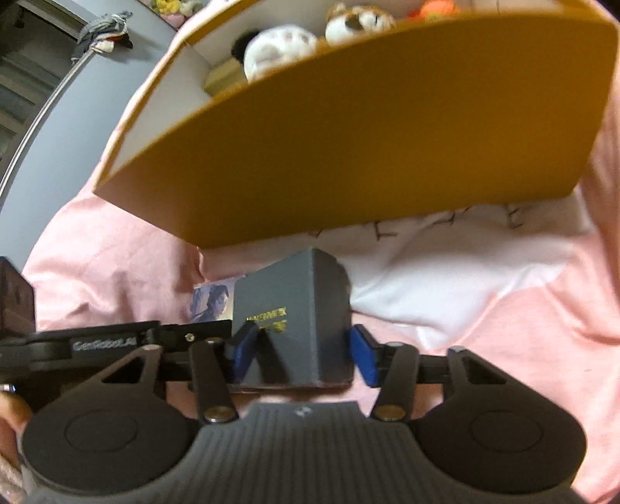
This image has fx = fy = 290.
Q1. How far into the scene is the orange storage box near column 348, row 135, counting from the camera? Use centimetres. Digits only.
A1. 10.0

Q2. Camera distance of point column 418, row 491? Use centimetres. Digits only.
A2. 3.4

Q3. Could you check if the grey box is closer to the camera than 30 centimetres?
A3. Yes

Q4. Going by depth from the camera, is point column 442, row 151 the nearer one relative to point column 272, row 308?
A4. Yes

